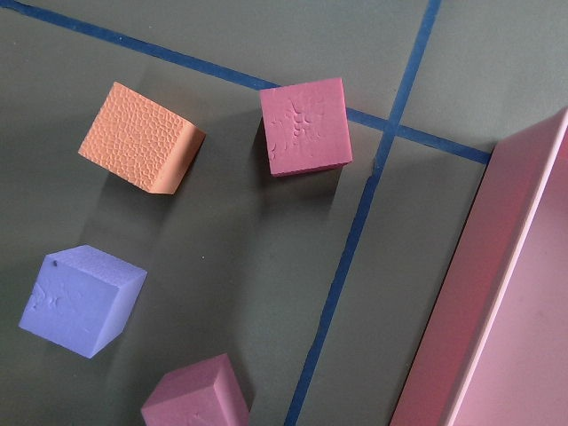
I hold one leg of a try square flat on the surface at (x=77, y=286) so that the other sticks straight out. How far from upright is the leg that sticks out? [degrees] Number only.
1
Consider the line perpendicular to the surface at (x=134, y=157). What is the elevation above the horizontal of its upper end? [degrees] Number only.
87
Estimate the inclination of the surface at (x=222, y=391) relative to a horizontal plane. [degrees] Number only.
88
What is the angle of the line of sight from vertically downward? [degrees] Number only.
3
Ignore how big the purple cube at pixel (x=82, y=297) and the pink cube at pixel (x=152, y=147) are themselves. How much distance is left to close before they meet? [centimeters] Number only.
7
